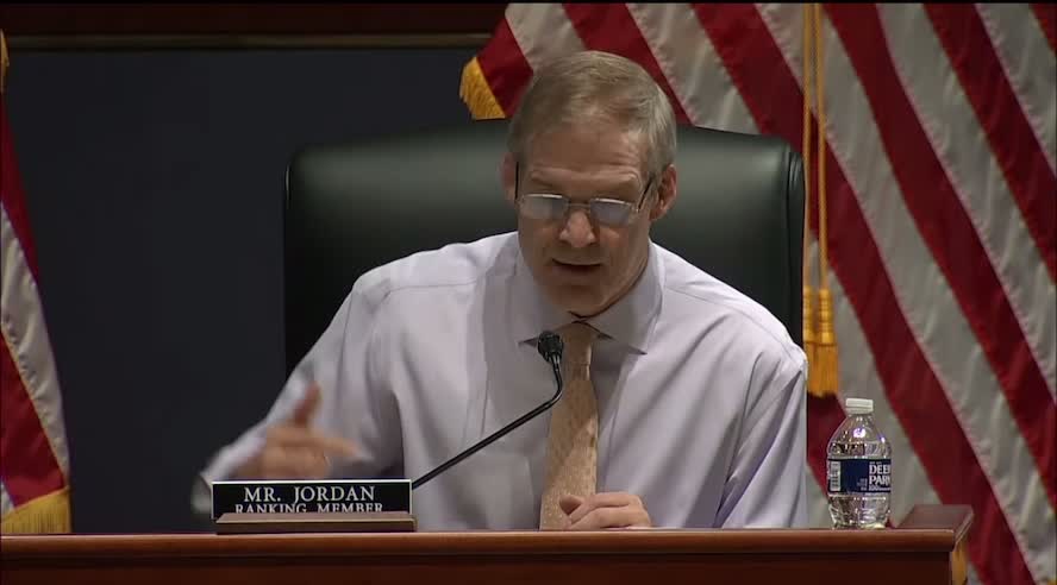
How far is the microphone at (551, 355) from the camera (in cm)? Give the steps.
Opposite edges: (552, 331), (415, 489)
Real span across the line of sight ~ 19.8 cm
Apparent span = sqrt((552 - 415)**2 + (489 - 331)**2) = 209 px
Focal length ~ 8180 px
Depth = focal length * real span / apparent span = 8180 * 19.8 / 209 = 774.9 cm
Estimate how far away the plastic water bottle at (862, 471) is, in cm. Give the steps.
Opposite edges: (858, 398), (858, 529)
Real span across the line of sight ~ 12.3 cm
Apparent span = 529 - 398 = 131 px
Depth = focal length * real span / apparent span = 8180 * 12.3 / 131 = 768.0 cm
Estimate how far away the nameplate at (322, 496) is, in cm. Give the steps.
Opposite edges: (210, 500), (411, 493)
Real span across the line of sight ~ 18.4 cm
Apparent span = sqrt((411 - 210)**2 + (500 - 493)**2) = 201 px
Depth = focal length * real span / apparent span = 8180 * 18.4 / 201 = 748.8 cm
